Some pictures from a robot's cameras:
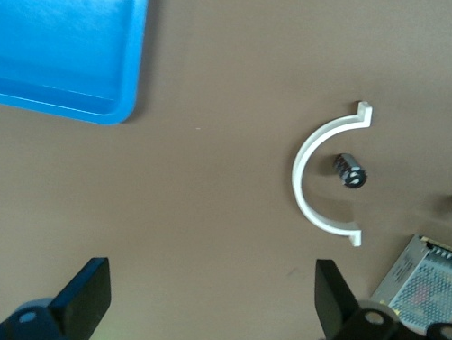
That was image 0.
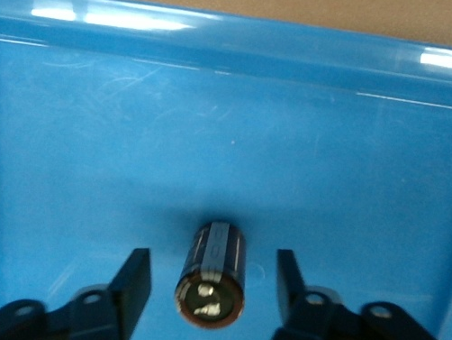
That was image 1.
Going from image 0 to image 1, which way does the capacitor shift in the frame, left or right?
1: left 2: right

1

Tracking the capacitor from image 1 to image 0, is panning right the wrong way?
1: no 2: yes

1

